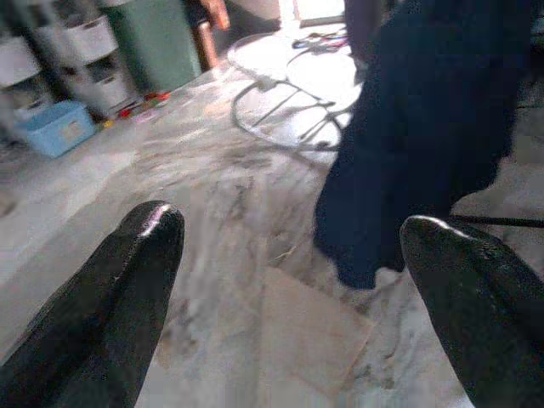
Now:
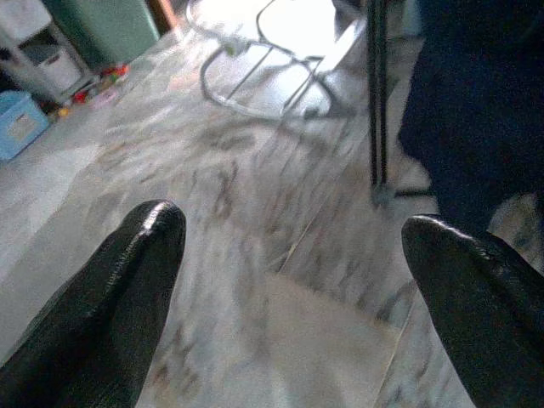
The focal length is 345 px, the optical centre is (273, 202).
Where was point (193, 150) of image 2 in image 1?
[217, 165]
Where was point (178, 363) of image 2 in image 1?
[180, 329]
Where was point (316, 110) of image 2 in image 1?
[327, 144]
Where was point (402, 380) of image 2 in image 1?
[371, 360]
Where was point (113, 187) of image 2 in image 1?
[143, 187]
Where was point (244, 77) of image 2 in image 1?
[269, 112]
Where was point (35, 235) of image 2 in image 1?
[70, 219]
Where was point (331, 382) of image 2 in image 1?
[311, 356]
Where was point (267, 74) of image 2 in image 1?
[289, 111]
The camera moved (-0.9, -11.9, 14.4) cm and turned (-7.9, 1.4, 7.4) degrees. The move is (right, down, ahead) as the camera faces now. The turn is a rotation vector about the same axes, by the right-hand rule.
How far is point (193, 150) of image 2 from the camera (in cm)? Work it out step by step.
Same point in image 1: (217, 165)
Lens distortion: small
With the camera's turn undone = (217, 165) rotated by (7.9, -1.4, -7.4) degrees = (199, 124)
Parallax in y = 124 − 150 = -26 px
Pixels from centre = 124 − 202 = -78 px
Depth = (focal length × move down − pixels from centre × move ahead) / parallax = (345 × (-11.9) − (-78) × 14.4) / (-26) = (-4105.5 − (-1123.2)) / (-26) = -2982.3 / (-26) = 114.7 cm
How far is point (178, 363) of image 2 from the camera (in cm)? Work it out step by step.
Same point in image 1: (180, 329)
Lens distortion: small
With the camera's turn undone = (180, 329) rotated by (7.9, -1.4, -7.4) degrees = (189, 289)
Parallax in y = 289 − 363 = -74 px
Pixels from centre = 289 − 202 = 87 px
Depth = (focal length × move down − pixels from centre × move ahead) / parallax = (345 × (-11.9) − 87 × 14.4) / (-74) = (-4105.5 − 1252.8) / (-74) = -5358.3 / (-74) = 72.4 cm
